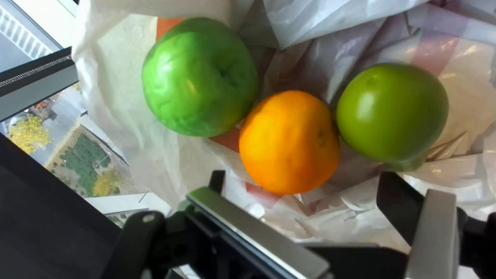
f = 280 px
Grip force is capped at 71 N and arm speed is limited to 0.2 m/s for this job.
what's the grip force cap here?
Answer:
Grip force is capped at 71 N.
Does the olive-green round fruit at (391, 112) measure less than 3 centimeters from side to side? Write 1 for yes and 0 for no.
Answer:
0
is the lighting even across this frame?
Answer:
No, the upper left is bright and washed out while the lower left is very dark.
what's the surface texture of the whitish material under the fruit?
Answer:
Crumpled and wrinkled
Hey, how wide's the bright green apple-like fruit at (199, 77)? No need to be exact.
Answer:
Roughly 7 centimeters.
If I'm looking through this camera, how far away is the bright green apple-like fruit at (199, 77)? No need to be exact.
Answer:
15 centimeters.
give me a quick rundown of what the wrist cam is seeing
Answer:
Three round fruit-like items, two green and one orange, are sitting on crumpled whitish plastic or paper. Dark gripper parts come in from the bottom edge. On the left there's a dark frame with what looks like an outdoor view beyond it.
